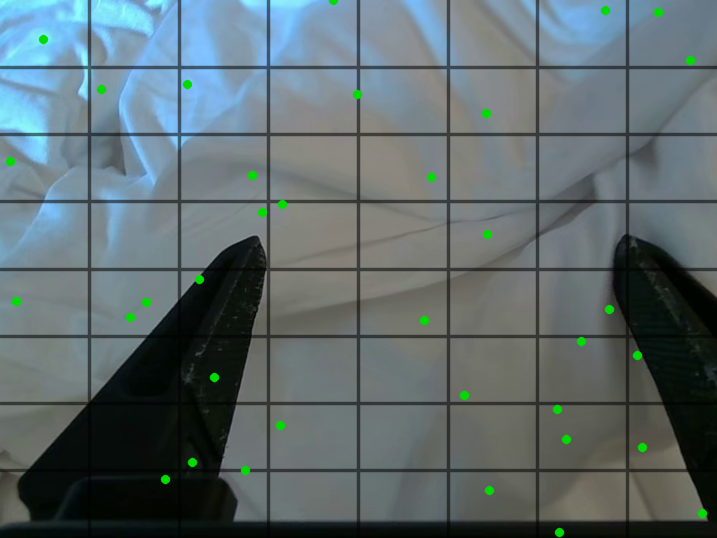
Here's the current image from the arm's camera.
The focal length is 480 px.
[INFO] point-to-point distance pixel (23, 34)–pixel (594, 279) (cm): 32.1
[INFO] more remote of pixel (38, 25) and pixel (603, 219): pixel (38, 25)
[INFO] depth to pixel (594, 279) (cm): 11.1
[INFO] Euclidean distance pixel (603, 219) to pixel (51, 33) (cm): 30.2
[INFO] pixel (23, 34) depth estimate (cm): 28.2
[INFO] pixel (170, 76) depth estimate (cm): 25.4
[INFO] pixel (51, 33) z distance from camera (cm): 27.9
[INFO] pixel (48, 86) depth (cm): 25.8
